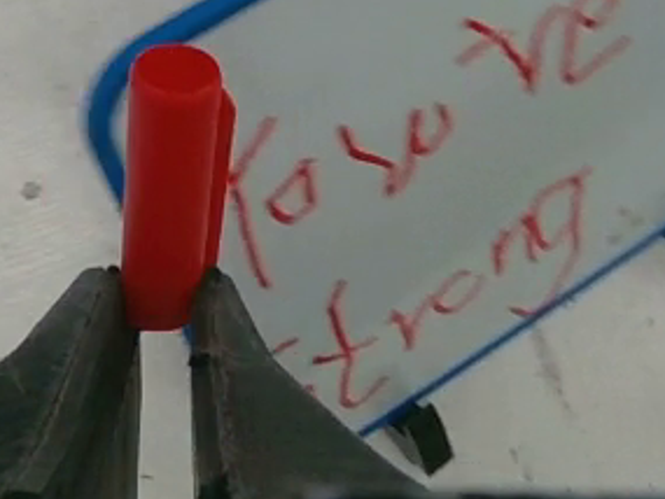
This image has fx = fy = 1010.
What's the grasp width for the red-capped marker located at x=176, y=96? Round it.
Roughly 1 centimetre.

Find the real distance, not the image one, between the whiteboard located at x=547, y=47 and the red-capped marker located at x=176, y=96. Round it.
Looks like 19 centimetres.

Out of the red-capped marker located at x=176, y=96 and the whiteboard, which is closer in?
The closer one is the red-capped marker.

